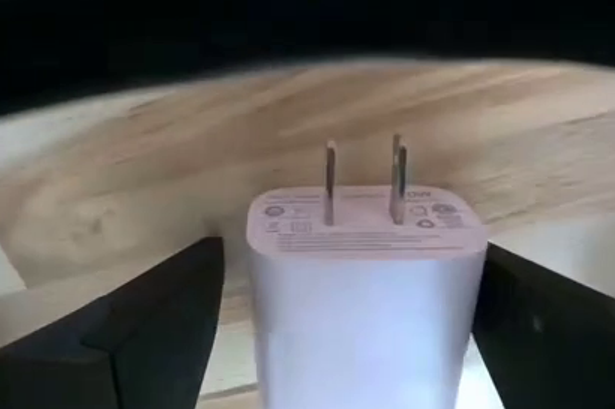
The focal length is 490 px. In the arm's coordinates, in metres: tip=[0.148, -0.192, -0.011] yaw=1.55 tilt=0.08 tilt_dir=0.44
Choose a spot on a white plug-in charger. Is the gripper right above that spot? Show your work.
White plug-in charger: pixel (365, 303)
Going straight down, the gripper lands at: (343, 260)
Error right in the image ≈ 0.001 m
Error up in the image ≈ 0.007 m (as if seen from straight overhead; perspective puts the point's pixel below the landing spot)
Image right, in the arm's axes = (cos(yaw), sin(yaw)) = (cos(1.55), sin(1.55)) = (0.021, 1.000)
Image up, in the arm's axes = (-sin(yaw), cos(yaw)) = (-1.000, 0.021)
Move = error right × image right + error up × image up = 0.001 × (0.021, 1.000) + 0.007 × (-1.000, 0.021) = (-0.007, 0.001) m
Target = tip + move = (0.148, -0.192) + (-0.007, 0.001) = (0.141, -0.191) m
Length of the move = √((-0.007)² + 0.001²) = 0.007 m
Lined up (within 0.02 m)? 0.007 < 0.02, so yes
